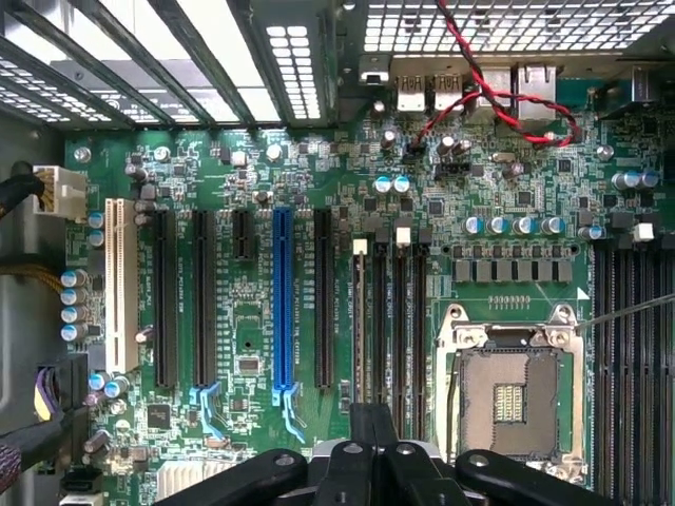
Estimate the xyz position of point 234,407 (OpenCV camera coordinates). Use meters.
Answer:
(-0.053, 0.078, 0.217)

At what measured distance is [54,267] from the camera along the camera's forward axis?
0.211 metres

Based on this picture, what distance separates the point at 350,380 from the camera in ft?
0.711

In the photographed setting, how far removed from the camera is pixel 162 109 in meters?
0.194

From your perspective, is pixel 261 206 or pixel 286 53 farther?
pixel 261 206

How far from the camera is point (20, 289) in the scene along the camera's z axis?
7.72 inches

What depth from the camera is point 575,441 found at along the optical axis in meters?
0.214

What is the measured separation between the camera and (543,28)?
159mm

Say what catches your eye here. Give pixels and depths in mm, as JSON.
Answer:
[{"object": "green motherboard", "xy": [253, 348], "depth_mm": 217}, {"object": "CPU socket", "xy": [508, 401], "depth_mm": 215}]

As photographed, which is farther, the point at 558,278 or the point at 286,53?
the point at 558,278

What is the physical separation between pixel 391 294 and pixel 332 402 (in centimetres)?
6.4

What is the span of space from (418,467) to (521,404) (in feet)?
0.499

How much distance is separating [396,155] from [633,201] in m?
0.126

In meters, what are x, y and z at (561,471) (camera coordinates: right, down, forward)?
(0.116, 0.110, 0.212)

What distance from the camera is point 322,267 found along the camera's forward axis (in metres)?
0.209

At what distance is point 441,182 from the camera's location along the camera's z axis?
215 millimetres

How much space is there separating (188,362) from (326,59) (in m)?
0.162

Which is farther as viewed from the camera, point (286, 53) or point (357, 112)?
point (357, 112)
